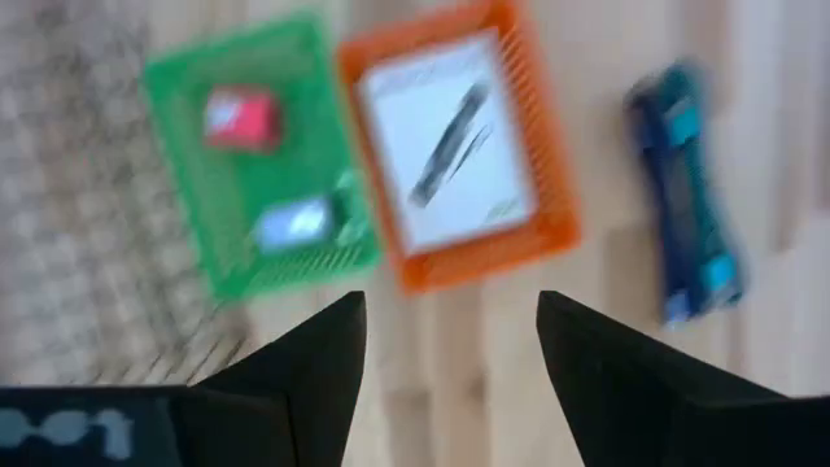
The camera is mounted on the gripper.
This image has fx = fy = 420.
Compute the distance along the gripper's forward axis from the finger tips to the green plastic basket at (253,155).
21.5 cm
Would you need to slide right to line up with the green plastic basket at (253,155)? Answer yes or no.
no
